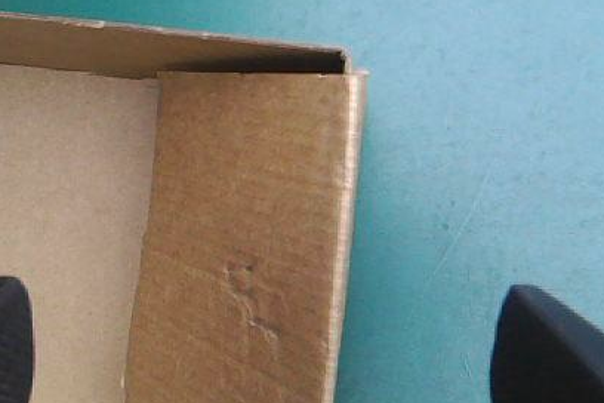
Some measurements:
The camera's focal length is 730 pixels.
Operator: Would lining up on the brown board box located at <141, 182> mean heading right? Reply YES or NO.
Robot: NO
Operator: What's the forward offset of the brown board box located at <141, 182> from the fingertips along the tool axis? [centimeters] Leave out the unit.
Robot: 18.3
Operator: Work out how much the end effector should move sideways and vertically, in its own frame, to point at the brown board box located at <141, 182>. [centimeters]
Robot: 5.1 to the left and 5.5 down
